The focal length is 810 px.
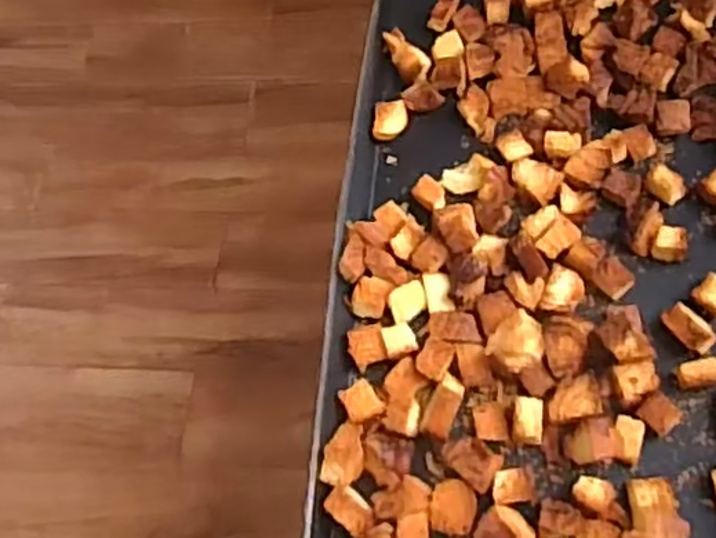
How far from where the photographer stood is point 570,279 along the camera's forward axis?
0.61 metres

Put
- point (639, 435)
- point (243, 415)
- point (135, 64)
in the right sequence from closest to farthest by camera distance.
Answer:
point (639, 435) < point (243, 415) < point (135, 64)

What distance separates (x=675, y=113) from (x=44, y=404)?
124.7 centimetres

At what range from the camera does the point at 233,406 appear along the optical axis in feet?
4.85

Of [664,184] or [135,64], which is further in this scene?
[135,64]

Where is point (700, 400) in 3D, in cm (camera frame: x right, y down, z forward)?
(25.0, 9.6, 58.1)

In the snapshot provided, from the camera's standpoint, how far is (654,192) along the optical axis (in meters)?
0.63

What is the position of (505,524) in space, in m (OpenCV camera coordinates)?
(0.103, 0.169, 0.568)

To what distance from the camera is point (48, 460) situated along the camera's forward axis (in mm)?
1514

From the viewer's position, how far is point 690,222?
0.63 metres

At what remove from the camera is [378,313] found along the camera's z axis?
2.133ft

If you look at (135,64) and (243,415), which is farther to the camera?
(135,64)

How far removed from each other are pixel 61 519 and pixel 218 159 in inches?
26.15

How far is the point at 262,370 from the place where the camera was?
1492 mm

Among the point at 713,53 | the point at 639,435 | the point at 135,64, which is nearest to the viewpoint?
the point at 639,435

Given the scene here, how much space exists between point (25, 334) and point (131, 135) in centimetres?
42.5

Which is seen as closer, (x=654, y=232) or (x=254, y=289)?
(x=654, y=232)

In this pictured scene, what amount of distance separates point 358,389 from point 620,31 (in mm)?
378

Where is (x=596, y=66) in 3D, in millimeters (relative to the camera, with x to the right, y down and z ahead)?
(210, -177, 675)

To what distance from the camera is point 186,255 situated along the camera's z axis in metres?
1.57

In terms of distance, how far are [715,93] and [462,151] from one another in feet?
0.75

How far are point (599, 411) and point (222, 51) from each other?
1.36 m

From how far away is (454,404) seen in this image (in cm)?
60.4
